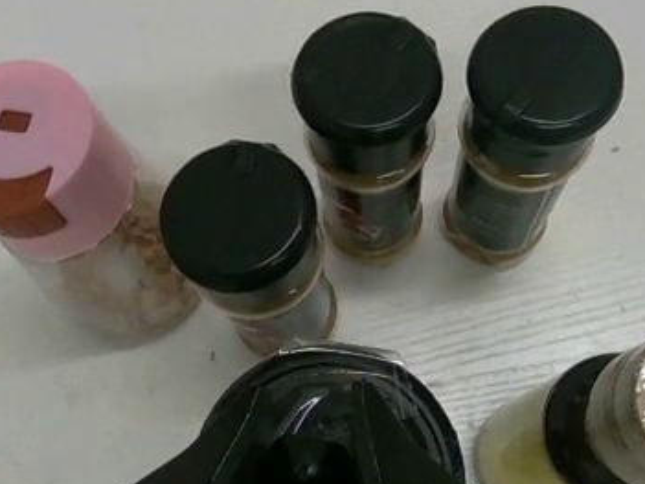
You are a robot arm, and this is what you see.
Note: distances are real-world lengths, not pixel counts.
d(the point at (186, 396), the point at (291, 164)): 4.9 inches
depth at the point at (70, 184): 7.6 inches
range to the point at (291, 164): 7.5 inches
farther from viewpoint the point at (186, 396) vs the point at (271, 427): The point at (186, 396)
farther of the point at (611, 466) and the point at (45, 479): The point at (45, 479)
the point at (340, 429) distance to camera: 5.5 inches
